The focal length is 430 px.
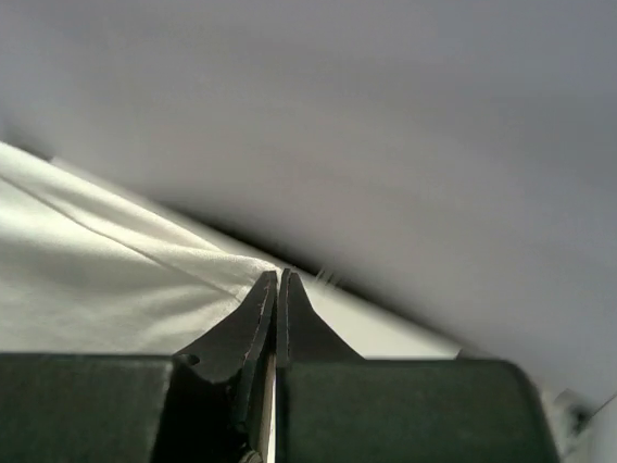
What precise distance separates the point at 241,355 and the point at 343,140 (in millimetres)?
474

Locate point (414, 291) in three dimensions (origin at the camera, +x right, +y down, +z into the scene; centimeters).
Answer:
(15.3, 8.7, 61.6)

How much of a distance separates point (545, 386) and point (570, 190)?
1.006 feet

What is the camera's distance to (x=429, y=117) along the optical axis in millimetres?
452

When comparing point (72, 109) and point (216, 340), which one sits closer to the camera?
point (216, 340)

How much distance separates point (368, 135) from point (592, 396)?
1.431 ft

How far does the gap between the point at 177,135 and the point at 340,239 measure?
0.314 m

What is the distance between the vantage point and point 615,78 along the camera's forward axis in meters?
0.349

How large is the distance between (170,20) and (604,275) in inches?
23.66

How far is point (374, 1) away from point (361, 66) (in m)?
0.066

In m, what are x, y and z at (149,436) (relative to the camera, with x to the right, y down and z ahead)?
(-0.012, 0.015, 0.030)

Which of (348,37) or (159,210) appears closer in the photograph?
(348,37)

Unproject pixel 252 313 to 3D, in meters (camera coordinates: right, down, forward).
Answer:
(-0.014, 0.020, 0.103)

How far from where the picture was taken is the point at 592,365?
1.691 ft

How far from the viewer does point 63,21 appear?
663mm

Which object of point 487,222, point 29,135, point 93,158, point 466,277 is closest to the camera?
point 487,222

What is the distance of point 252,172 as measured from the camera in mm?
649

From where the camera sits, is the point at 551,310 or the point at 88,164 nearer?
the point at 551,310

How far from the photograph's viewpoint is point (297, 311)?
104mm

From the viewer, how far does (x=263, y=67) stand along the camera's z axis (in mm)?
528

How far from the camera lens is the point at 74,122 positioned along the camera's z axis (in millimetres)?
807

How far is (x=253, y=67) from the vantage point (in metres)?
0.535

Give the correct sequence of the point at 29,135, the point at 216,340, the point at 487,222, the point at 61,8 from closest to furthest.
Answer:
the point at 216,340, the point at 487,222, the point at 61,8, the point at 29,135
